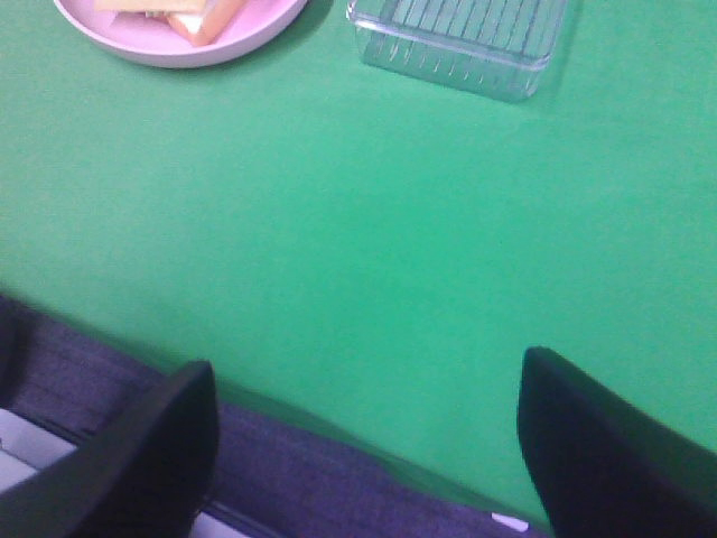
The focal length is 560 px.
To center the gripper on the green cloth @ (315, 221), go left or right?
Left
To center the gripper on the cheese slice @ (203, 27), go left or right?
Left
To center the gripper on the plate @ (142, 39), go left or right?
Left
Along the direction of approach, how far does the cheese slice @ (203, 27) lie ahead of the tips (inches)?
About 13.0 in
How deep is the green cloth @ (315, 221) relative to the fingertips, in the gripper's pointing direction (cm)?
About 24.6 cm
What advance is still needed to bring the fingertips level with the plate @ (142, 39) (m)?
About 0.340 m
